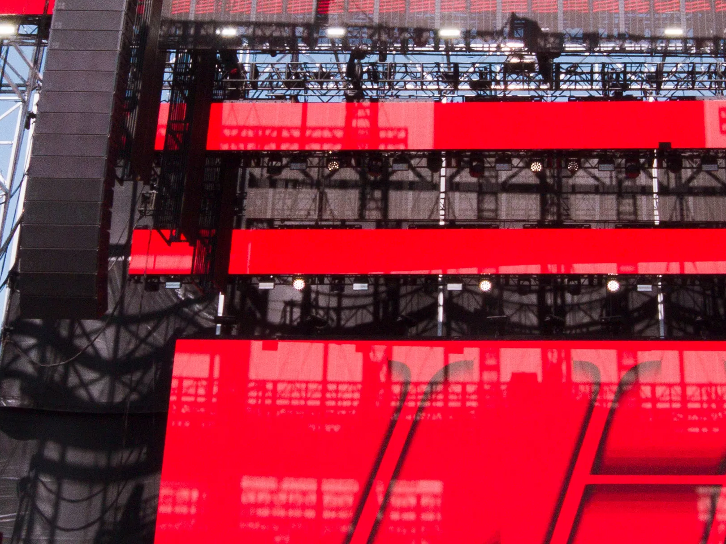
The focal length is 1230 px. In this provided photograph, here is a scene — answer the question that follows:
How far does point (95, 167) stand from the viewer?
17186mm

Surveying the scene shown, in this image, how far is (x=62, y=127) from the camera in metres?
17.3

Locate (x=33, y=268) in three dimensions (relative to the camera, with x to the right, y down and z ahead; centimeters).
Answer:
(-430, -8, 1723)

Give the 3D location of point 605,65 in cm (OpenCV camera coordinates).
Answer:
(477, -408, 2381)

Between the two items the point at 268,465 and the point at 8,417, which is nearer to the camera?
the point at 268,465

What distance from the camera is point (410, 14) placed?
1951cm

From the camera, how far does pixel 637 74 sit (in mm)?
23846

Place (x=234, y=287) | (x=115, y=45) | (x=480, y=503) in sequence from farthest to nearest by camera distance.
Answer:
(x=234, y=287)
(x=480, y=503)
(x=115, y=45)

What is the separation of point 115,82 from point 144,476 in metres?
11.1

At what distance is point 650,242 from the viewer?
75.6ft

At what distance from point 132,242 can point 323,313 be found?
453 cm

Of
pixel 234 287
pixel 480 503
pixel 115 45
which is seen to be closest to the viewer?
pixel 115 45

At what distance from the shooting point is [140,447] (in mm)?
26533

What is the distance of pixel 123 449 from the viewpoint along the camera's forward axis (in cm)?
2655

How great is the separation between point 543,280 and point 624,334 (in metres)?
2.02

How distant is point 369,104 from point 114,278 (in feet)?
19.6

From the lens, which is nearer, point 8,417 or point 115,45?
point 115,45

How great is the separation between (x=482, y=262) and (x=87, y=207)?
8365 millimetres

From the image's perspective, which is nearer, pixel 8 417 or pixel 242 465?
pixel 242 465

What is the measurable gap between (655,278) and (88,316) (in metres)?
11.9

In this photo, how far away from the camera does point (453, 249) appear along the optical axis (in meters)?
23.3

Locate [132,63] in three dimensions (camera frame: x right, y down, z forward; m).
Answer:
(-3.43, -3.17, 19.12)

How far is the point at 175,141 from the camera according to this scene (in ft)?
72.1
